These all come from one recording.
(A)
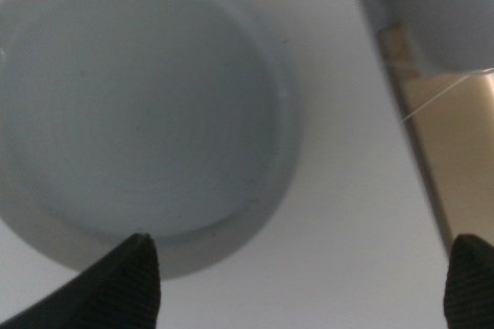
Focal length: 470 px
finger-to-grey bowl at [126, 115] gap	18cm
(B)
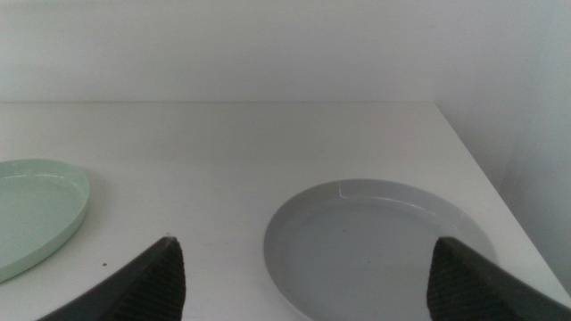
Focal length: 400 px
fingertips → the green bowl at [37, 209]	37cm
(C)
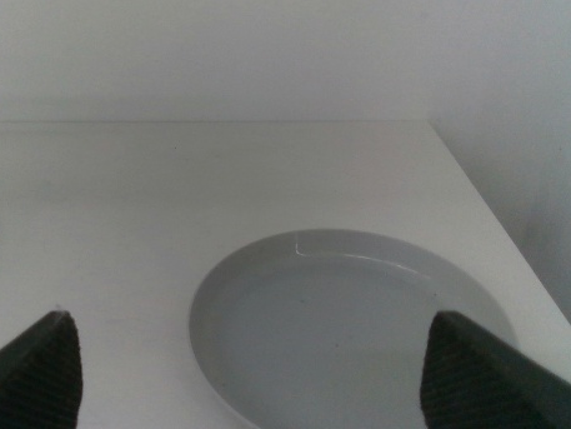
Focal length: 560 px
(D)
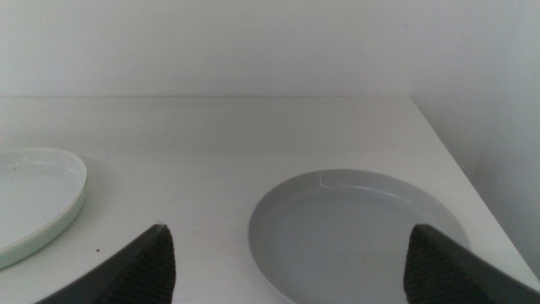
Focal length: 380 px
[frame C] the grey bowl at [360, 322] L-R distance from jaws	8cm right
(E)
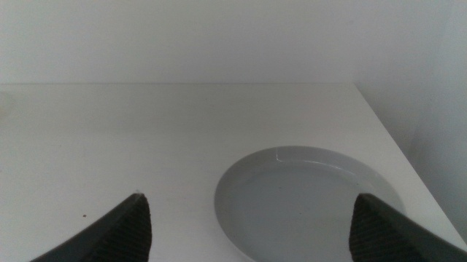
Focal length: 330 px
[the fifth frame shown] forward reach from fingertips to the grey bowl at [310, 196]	21cm
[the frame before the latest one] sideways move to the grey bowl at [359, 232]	8cm right
